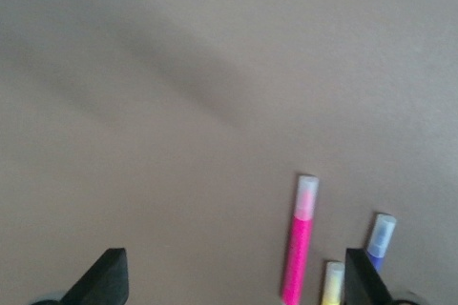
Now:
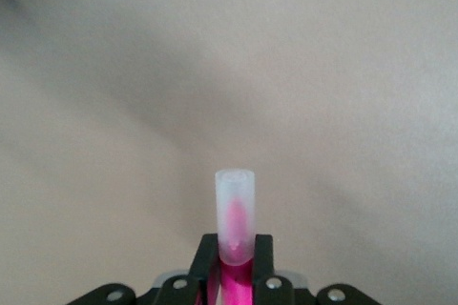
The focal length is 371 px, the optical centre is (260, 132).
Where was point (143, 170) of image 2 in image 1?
[96, 61]
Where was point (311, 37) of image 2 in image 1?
out of view
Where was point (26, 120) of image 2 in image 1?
out of view
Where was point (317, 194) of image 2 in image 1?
[265, 78]
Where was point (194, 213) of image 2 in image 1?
[148, 104]
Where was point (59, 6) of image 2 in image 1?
out of view
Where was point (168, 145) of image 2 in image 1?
[119, 34]
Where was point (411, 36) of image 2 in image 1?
out of view
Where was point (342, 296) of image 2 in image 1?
on the gripper
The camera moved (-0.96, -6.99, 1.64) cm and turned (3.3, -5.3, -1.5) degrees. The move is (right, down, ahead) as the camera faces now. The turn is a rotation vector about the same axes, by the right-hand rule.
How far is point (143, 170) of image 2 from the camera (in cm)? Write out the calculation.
Match in image 1: (96, 61)
Lens distortion: small
Corrected for the turn = (96, 61) rotated by (-3.3, 5.3, 1.5) degrees = (138, 81)
Disparity in y = 81 - 170 = -89 px
Pixels from centre = 81 - 132 = -51 px
Depth = (focal length * move down - pixels from centre * move ahead) / disparity = (371 * (-6.99) - (-51) * 1.64) / (-89) = (-2593.29 - (-83.64)) / (-89) = -2509.65 / (-89) = 28.2 cm
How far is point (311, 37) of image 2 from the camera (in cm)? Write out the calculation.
Match in image 1: out of view, so can't triangulate
Depth: about 24.2 cm
